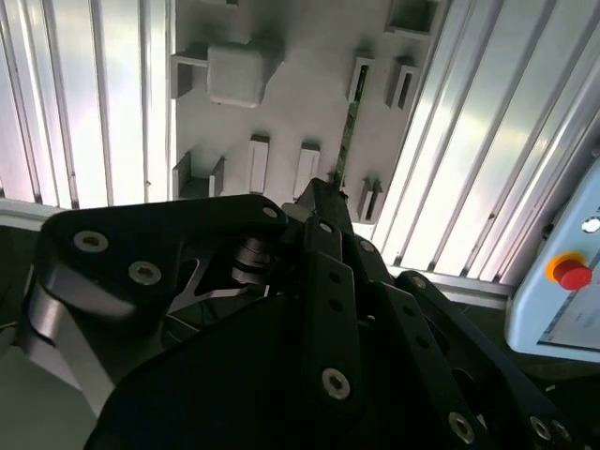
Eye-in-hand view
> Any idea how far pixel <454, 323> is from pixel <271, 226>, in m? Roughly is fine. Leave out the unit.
0.06
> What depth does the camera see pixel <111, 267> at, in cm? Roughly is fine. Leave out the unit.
7
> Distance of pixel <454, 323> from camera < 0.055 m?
no
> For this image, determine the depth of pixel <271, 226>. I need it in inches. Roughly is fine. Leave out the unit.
4
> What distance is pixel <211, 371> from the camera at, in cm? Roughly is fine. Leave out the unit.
6
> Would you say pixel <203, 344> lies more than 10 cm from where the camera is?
no
